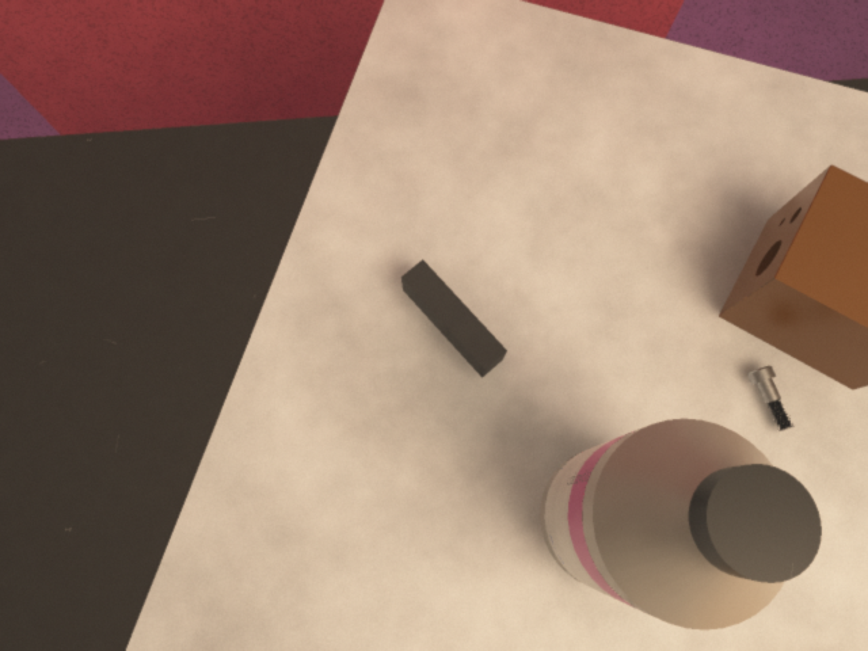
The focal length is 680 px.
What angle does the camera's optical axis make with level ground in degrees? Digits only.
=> 75
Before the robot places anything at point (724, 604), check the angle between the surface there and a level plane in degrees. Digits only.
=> 57
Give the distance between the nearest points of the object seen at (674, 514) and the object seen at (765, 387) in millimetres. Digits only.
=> 62
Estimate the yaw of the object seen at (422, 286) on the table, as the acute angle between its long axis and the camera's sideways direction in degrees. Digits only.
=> 49
